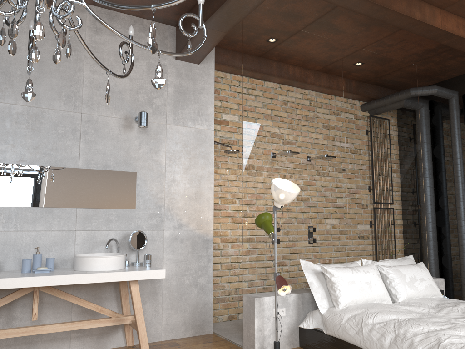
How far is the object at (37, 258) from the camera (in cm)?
344.0
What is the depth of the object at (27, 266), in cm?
331.6
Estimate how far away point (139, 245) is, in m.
3.87
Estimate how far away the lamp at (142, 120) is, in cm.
408.8
